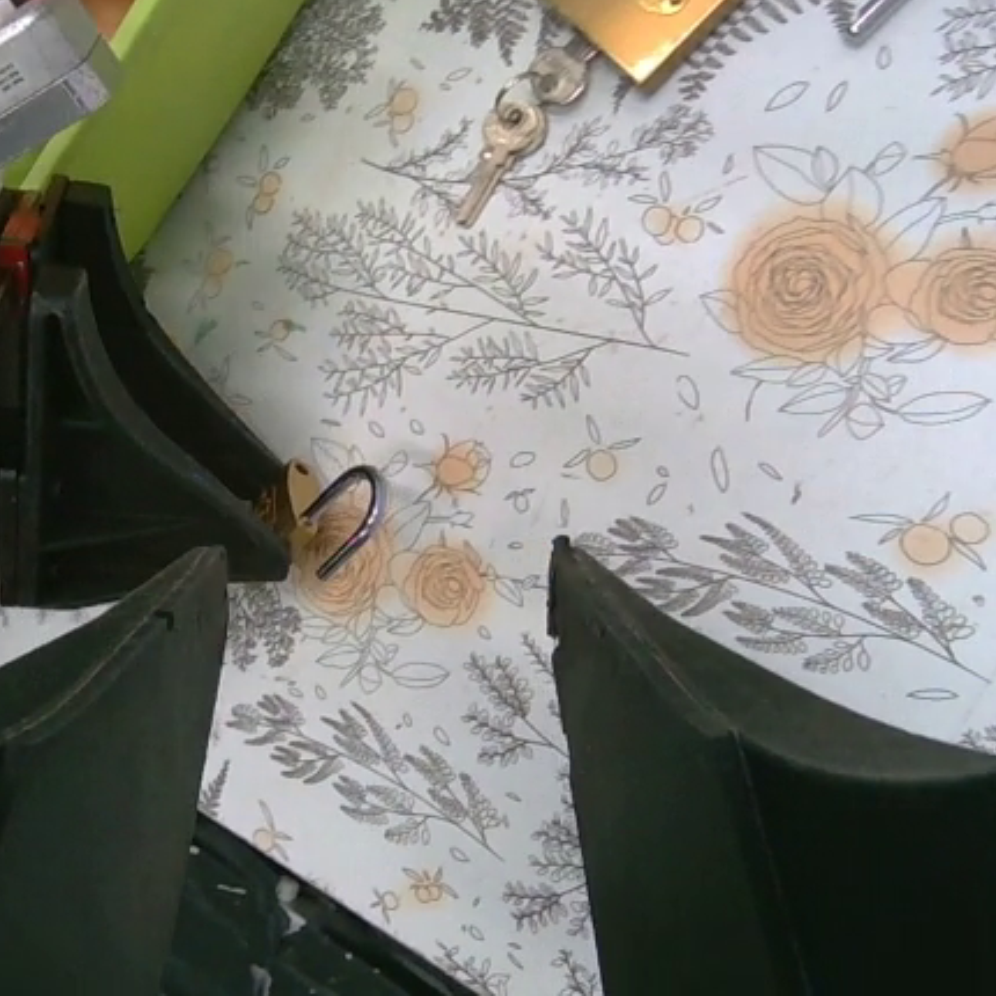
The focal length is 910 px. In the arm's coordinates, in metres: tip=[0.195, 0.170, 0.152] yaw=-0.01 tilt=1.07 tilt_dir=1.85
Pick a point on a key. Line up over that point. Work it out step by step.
Key: pixel (515, 128)
Going straight down, the gripper lands at: (616, 567)
Error right in the image ≈ -0.027 m
Error up in the image ≈ 0.144 m
Image right, in the arm's axes = (cos(yaw), sin(yaw)) = (cos(-0.01), sin(-0.01)) = (1.000, -0.010)
Image up, in the arm's axes = (-sin(yaw), cos(yaw)) = (0.010, 1.000)
Move = error right × image right + error up × image up = -0.027 × (1.000, -0.010) + 0.144 × (0.010, 1.000) = (-0.026, 0.144) m
New position = tip + move = (0.195, 0.170) + (-0.026, 0.144) = (0.169, 0.314) m
Distance to move = √((-0.026)² + 0.144²) = 0.146 m
Lined up before moving (within 0.02 m)? 0.146 ≥ 0.02, so no
